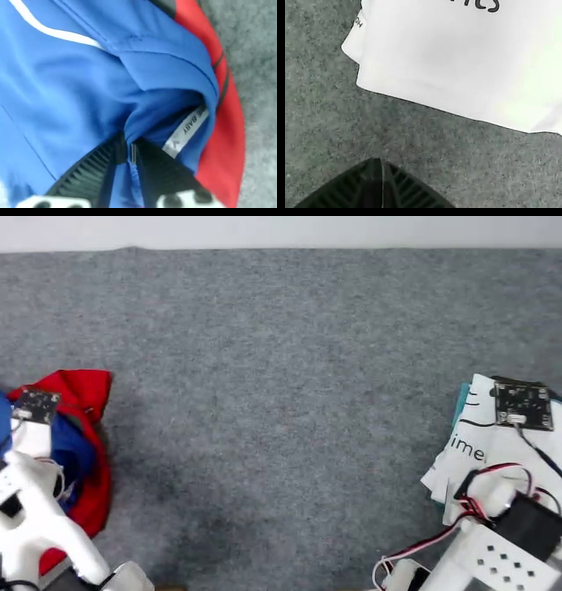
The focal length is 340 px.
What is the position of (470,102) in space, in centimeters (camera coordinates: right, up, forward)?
(2.9, 0.1, 21.0)

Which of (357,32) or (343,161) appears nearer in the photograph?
(357,32)

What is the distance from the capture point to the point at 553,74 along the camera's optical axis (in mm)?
207

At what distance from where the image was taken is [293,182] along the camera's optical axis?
23.3cm

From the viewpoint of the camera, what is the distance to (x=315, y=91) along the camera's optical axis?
0.231 m

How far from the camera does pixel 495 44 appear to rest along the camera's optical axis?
0.208 meters

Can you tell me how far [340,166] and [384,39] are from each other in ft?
0.324

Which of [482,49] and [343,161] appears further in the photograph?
[343,161]

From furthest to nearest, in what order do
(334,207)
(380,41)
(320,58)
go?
(320,58)
(380,41)
(334,207)

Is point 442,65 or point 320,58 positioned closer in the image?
point 442,65

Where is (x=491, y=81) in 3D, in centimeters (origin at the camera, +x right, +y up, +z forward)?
(4.1, 1.3, 21.0)

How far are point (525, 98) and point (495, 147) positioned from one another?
6.2cm

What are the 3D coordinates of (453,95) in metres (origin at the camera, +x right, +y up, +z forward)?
(0.018, 0.005, 0.209)

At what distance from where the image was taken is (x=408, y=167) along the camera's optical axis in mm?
247

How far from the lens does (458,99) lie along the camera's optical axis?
0.209 m

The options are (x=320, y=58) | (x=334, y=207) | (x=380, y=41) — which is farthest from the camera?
(x=320, y=58)

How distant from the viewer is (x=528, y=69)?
0.208 m

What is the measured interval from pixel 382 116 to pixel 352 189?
0.131 metres

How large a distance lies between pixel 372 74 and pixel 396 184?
9.6cm

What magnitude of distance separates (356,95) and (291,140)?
5.4cm

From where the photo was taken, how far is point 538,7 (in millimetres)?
205

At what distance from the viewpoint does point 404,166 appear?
0.247 metres

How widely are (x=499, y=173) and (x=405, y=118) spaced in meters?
0.083
